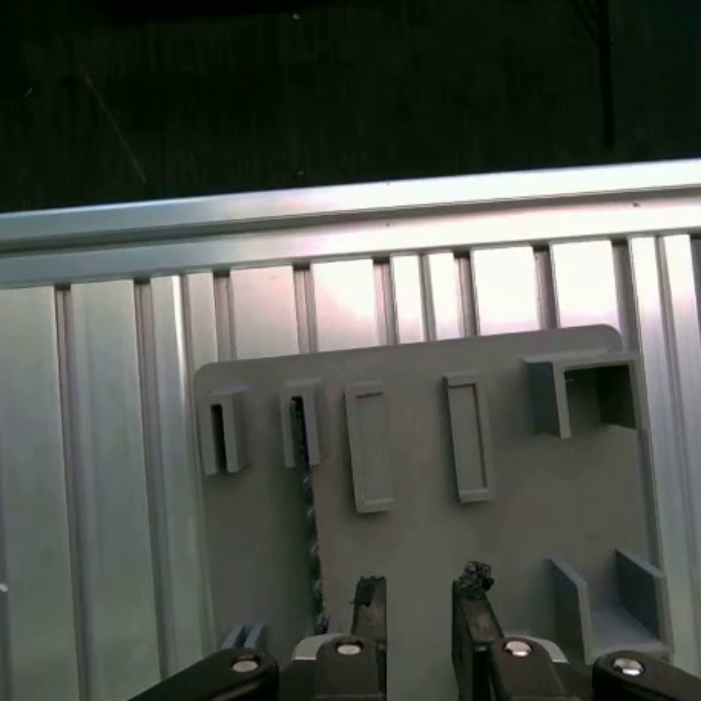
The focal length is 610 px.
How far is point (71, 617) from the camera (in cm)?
29.1
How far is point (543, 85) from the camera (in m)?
1.138
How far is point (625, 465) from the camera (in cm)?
29.1
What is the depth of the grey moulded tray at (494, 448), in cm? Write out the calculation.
True size ≈ 21.6 cm
Opposite edges: (207, 542), (653, 498)
Size in the image = √((653 - 207)² + (542 - 498)²) = 448 px
Depth = focal length · true size / size in the image = 610 · 21.6 / 448 = 29.4 cm
